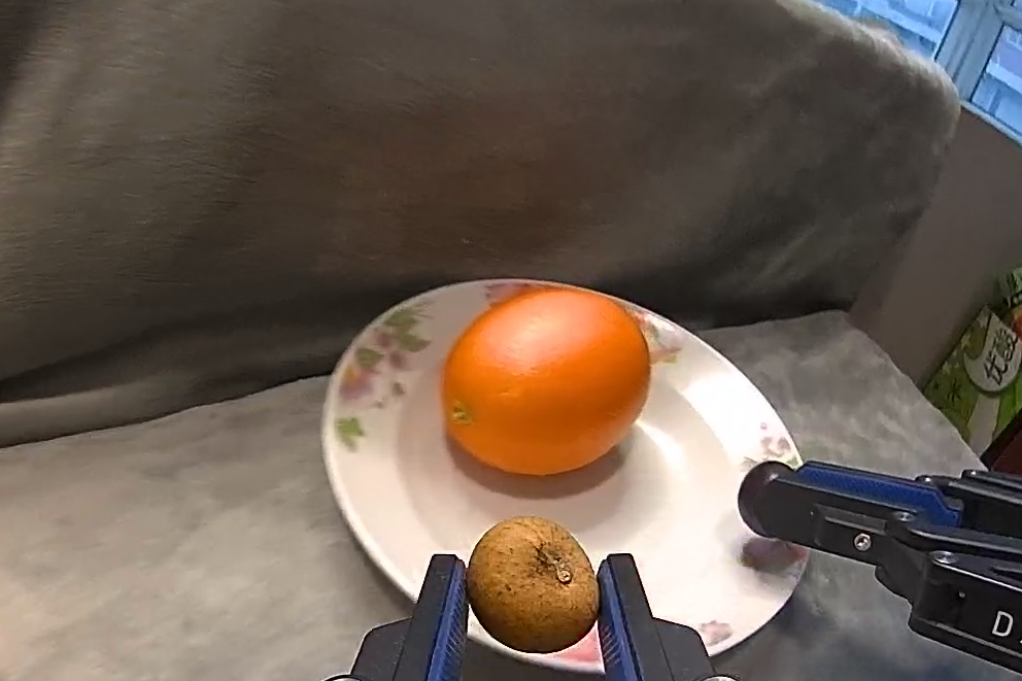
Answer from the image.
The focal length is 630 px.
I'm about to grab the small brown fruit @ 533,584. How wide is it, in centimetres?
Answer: 2.5 cm
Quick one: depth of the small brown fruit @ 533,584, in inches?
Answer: 4.4 in
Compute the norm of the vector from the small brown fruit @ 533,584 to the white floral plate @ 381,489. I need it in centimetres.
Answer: 9.5 cm
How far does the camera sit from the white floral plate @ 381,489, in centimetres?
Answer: 19.3 cm
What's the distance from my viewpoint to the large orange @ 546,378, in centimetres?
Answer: 19.7 cm
